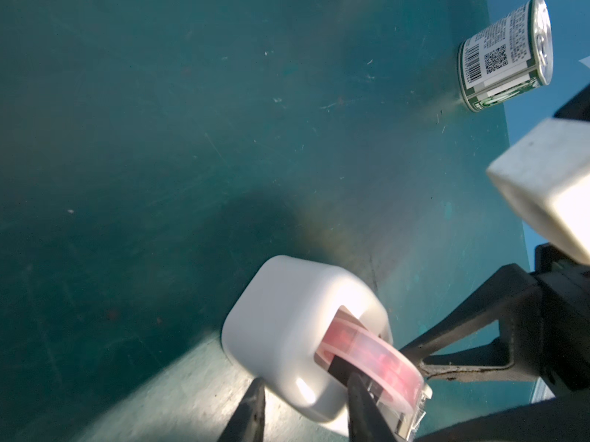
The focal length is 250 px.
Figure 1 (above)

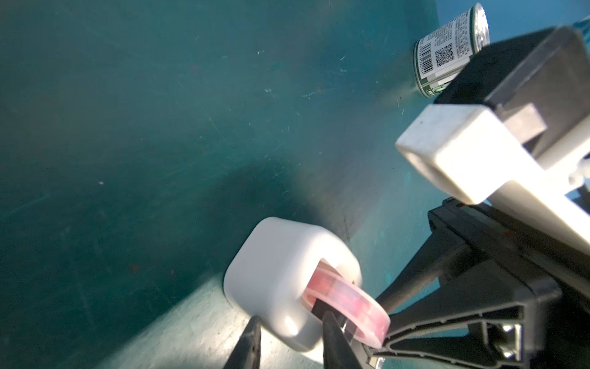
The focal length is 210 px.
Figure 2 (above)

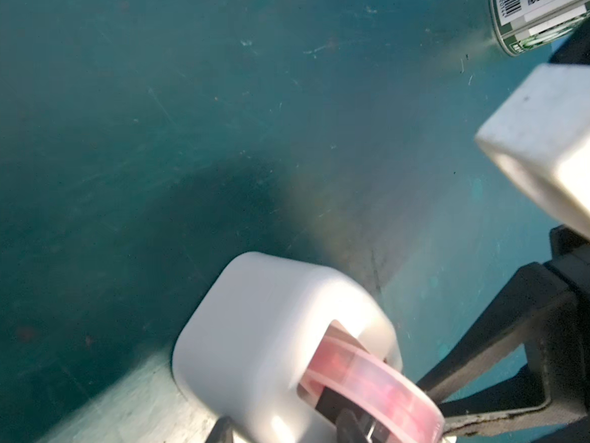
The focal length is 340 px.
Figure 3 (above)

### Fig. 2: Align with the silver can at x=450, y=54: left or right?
right

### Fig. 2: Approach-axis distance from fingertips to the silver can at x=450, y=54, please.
about 210mm

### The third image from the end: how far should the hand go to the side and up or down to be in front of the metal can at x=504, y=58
right: 182mm and up: 115mm

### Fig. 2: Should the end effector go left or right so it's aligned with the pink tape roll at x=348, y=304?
right

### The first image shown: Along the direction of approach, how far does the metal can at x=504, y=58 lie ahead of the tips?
about 207mm

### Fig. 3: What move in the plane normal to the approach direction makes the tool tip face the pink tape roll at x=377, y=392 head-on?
right: 25mm and up: 1mm

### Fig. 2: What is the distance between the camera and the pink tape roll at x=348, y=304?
about 94mm

